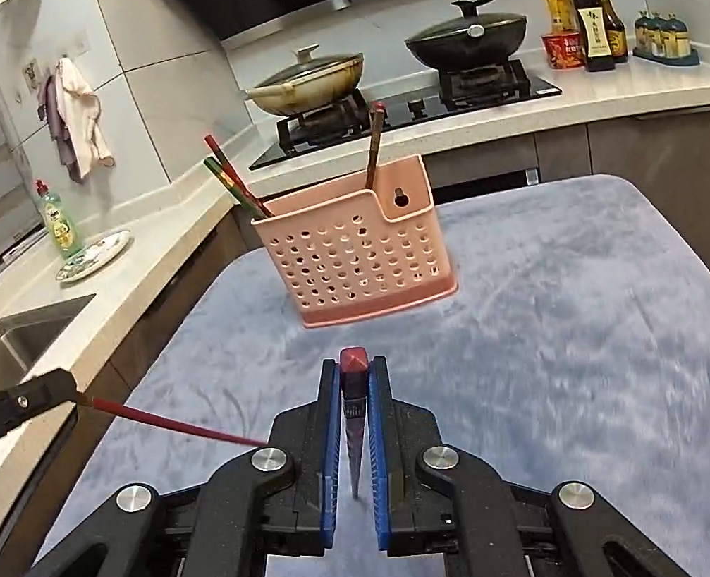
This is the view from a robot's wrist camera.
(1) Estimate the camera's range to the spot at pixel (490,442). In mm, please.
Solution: 303
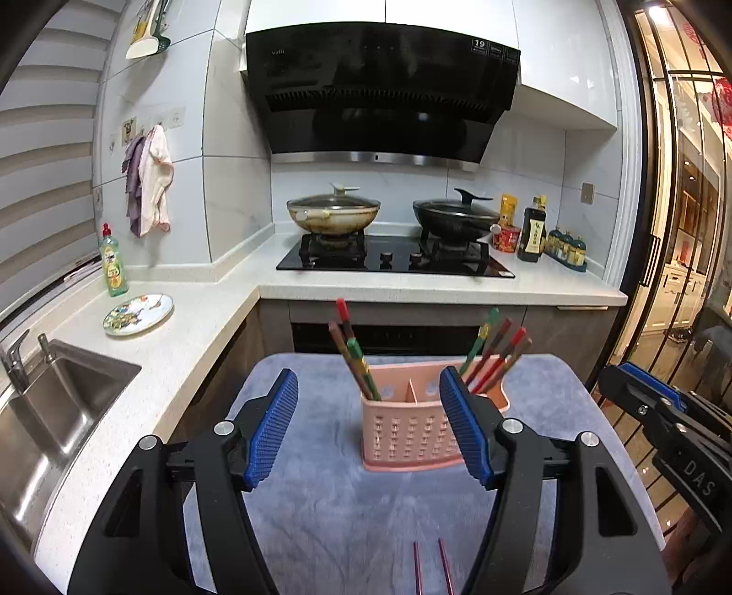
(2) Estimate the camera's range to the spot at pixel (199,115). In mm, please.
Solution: 525
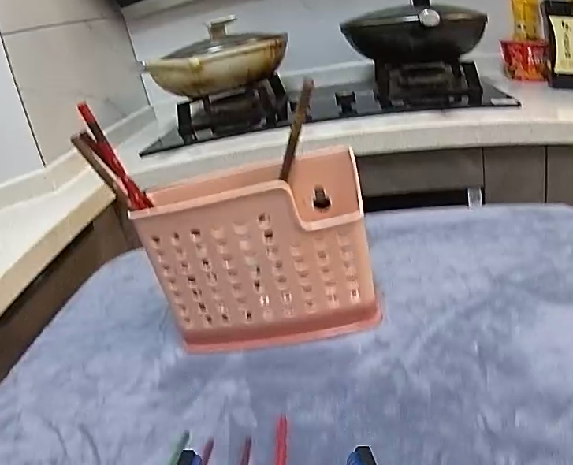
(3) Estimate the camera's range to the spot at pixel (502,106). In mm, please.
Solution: 847
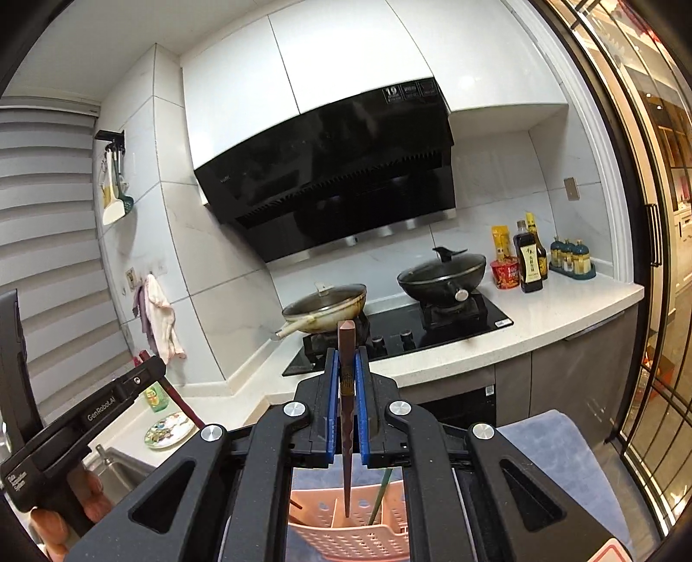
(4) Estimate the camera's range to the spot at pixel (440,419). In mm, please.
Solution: 699
